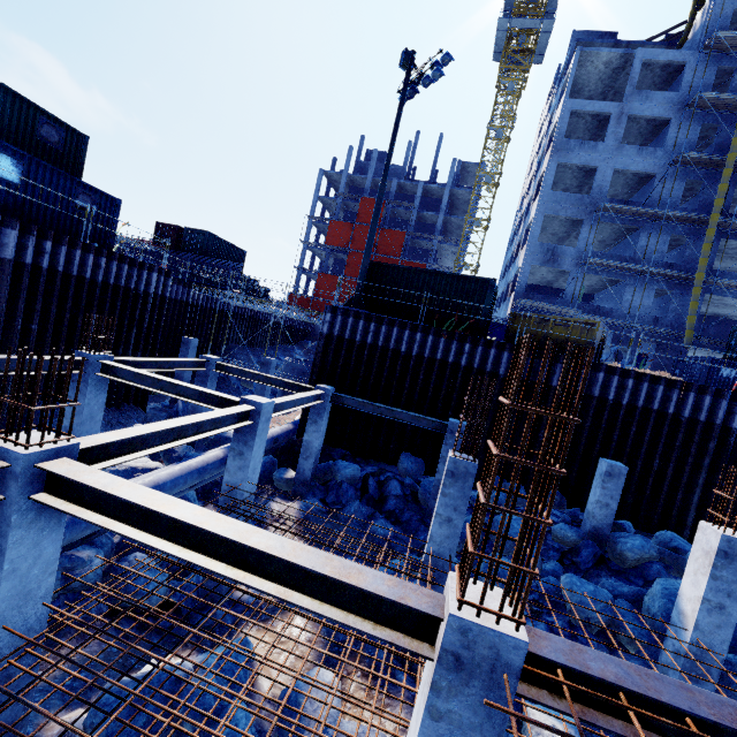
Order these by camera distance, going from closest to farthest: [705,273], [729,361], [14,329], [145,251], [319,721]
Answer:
[319,721] → [14,329] → [729,361] → [705,273] → [145,251]

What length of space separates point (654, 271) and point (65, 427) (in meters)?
33.3

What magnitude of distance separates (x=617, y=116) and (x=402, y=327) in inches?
1067

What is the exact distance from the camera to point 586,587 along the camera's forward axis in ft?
30.7

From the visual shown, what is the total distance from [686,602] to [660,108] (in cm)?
3435

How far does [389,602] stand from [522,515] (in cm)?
145

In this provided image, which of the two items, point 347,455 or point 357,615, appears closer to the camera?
point 357,615

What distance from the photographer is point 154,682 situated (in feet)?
18.2

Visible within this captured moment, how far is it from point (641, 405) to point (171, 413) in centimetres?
1966

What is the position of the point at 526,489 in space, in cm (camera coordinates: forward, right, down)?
(1443, 620, 476)

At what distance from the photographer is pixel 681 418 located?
13.3m

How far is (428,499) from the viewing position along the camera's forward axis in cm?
1323

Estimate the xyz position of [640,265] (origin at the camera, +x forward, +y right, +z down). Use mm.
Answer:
(25859, 19112, -7233)

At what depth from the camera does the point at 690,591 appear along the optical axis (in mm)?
7133

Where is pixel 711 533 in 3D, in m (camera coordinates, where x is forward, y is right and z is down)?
(6.98, 6.49, 3.13)

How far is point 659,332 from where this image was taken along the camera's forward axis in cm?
2666

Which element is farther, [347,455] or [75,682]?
[347,455]

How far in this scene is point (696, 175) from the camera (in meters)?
26.6

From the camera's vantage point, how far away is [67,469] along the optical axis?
3.99m

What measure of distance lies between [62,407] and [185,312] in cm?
2291

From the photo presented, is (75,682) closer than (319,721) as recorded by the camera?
No

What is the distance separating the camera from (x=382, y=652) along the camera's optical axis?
795cm

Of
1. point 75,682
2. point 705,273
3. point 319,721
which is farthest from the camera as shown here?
point 705,273
